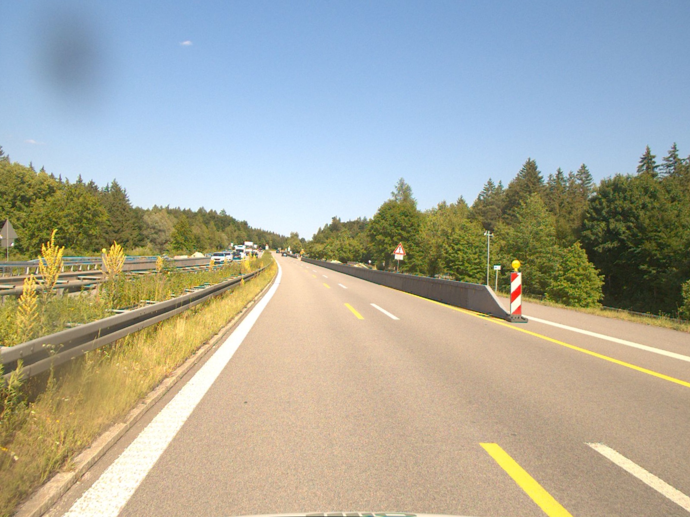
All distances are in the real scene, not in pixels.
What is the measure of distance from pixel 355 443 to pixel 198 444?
4.36 ft

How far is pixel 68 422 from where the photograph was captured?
5.06 m

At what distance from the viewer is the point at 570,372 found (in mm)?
9583

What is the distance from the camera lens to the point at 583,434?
6.20 meters

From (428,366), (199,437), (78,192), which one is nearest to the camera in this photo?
(199,437)

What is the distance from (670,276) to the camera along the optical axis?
5460cm

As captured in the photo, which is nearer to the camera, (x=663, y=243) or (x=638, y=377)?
(x=638, y=377)

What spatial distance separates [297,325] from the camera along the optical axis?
15705 millimetres

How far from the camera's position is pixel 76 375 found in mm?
6919

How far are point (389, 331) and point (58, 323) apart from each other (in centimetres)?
871

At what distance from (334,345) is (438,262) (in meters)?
46.6

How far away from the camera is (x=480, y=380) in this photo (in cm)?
891

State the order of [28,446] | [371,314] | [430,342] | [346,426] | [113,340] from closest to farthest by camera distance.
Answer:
1. [28,446]
2. [346,426]
3. [113,340]
4. [430,342]
5. [371,314]

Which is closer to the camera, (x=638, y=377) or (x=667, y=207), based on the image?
(x=638, y=377)

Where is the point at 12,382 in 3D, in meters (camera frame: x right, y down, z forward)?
(-2.29, 0.82, 4.74)

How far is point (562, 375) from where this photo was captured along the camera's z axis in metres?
9.33

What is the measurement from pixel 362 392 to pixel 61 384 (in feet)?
11.3

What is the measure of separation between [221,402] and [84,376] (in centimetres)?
145

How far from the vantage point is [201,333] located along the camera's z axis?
1162 centimetres

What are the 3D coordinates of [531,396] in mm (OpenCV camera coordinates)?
(2080, 1465, 7843)

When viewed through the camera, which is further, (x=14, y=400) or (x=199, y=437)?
(x=199, y=437)

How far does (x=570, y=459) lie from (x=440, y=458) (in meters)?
1.01

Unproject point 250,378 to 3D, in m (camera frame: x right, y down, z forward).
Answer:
(-1.21, 1.47, 8.94)
